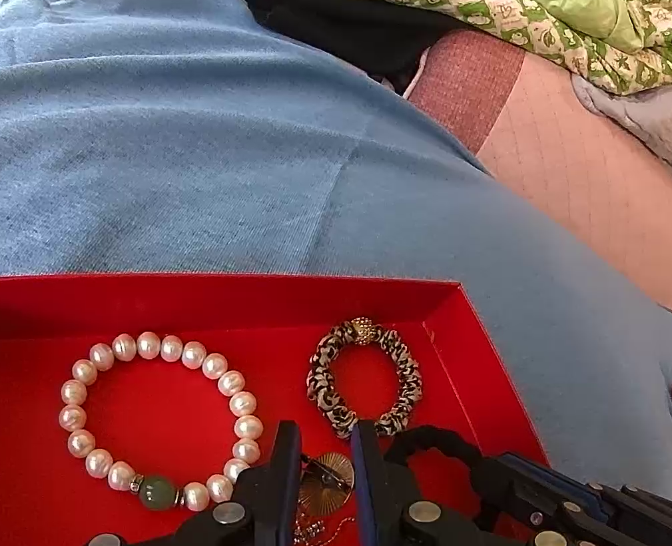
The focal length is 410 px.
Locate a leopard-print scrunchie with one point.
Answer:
(365, 379)

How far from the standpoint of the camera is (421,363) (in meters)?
0.202

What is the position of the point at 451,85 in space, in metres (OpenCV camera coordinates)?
(0.145, -0.241, 0.468)

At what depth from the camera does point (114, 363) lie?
13.0cm

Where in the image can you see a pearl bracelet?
(161, 422)

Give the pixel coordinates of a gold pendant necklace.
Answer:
(327, 481)

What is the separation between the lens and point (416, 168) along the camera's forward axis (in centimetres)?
36.3

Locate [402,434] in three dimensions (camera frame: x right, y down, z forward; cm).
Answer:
(2.9, 6.8, 16.2)

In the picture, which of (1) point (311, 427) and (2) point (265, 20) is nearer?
(1) point (311, 427)

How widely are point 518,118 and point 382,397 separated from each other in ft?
1.447

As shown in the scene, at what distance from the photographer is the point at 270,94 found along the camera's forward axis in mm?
309

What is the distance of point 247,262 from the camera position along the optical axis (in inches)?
7.78

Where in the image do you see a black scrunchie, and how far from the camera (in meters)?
[437,449], 0.166 meters

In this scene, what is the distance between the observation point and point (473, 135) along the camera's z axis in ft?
1.591

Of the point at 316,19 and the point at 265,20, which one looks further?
the point at 316,19

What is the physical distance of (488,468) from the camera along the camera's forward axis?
140mm

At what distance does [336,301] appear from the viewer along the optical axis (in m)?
0.179

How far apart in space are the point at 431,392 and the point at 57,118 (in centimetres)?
25.3

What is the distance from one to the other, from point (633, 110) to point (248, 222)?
0.554 m

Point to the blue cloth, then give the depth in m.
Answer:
(130,148), 0.200 m

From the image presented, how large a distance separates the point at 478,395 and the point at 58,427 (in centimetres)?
18.6

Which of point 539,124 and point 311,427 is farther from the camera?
point 539,124
